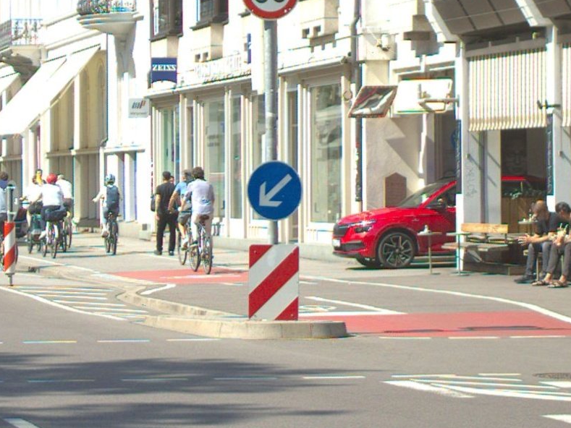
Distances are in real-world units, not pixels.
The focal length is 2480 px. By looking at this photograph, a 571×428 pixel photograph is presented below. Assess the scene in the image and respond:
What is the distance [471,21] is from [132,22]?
979 inches

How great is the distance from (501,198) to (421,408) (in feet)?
80.2

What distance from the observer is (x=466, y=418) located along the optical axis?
15761 millimetres

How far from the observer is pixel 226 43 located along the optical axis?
55.2 m

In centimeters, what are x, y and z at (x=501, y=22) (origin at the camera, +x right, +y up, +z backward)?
(338, 299, -3913)

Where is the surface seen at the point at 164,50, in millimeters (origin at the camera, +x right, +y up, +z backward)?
(-3050, 4132, -62733)

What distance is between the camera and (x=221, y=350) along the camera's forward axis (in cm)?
2229

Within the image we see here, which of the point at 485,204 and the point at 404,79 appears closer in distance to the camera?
the point at 485,204

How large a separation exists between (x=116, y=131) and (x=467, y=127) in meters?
26.6

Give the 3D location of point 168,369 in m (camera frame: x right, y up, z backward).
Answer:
(-0.93, -1.23, -19.76)

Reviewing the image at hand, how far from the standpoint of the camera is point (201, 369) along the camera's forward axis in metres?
19.8

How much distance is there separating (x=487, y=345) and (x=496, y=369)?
11.0ft

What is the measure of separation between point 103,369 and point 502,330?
6.63m

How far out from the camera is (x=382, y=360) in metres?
21.0

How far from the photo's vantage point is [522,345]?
23.0 meters

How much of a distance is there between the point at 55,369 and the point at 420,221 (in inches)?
889

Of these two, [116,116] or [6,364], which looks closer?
[6,364]

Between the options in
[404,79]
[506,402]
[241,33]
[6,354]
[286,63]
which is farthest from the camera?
[241,33]

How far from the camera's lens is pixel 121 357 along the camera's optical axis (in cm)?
2122

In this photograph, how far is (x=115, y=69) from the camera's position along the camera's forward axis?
229ft

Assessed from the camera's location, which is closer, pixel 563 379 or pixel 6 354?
pixel 563 379

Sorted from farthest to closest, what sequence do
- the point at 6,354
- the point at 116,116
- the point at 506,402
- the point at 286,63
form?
1. the point at 116,116
2. the point at 286,63
3. the point at 6,354
4. the point at 506,402

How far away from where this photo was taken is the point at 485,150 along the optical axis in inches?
1585
